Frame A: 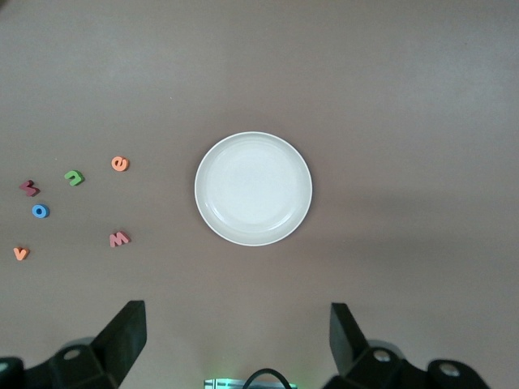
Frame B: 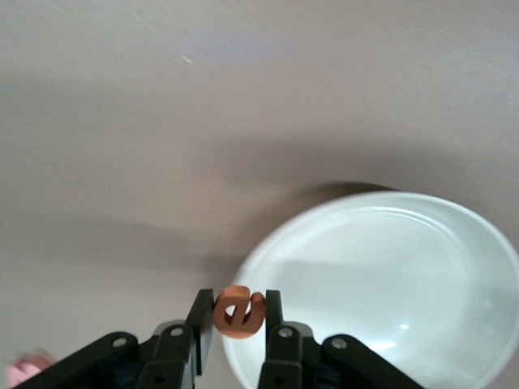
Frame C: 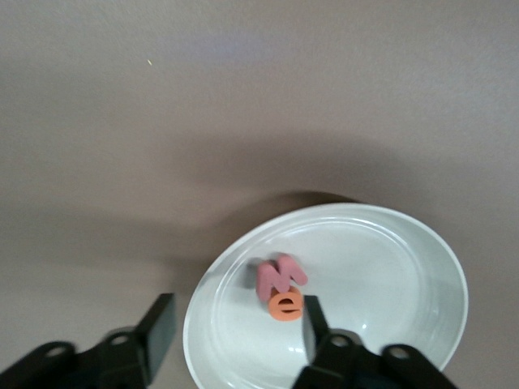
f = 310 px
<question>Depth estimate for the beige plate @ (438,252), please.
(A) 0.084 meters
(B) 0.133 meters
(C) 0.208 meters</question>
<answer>(C)</answer>
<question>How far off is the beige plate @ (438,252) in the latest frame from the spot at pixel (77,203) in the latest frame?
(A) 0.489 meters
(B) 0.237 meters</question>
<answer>(B)</answer>
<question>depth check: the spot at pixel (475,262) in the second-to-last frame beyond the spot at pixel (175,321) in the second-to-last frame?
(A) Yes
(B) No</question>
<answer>(A)</answer>
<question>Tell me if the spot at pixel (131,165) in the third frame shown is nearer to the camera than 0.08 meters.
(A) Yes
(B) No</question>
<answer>(B)</answer>
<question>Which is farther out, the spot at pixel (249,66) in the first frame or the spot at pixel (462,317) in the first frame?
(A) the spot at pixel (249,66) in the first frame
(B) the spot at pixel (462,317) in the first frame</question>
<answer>(B)</answer>
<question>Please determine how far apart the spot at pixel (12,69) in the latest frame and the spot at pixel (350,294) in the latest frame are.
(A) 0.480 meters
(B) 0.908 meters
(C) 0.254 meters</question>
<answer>(C)</answer>
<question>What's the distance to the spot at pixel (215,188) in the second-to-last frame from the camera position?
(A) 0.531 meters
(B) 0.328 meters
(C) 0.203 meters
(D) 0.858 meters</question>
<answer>(C)</answer>
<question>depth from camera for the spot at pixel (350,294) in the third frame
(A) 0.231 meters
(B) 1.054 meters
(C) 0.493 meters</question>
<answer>(A)</answer>
